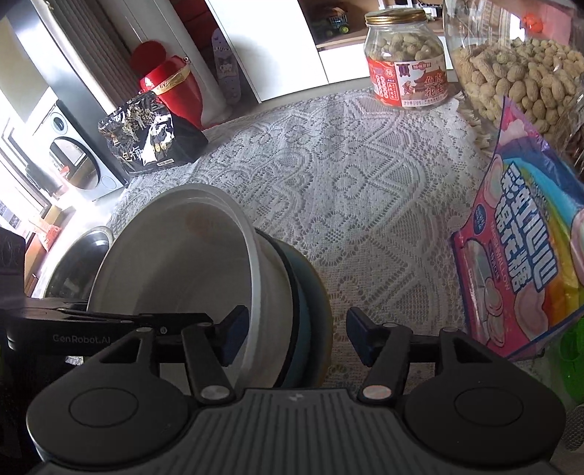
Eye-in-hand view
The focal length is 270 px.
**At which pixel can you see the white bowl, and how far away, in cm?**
(175, 271), 17cm

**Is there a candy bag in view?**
Yep.

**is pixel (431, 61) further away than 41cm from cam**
Nope.

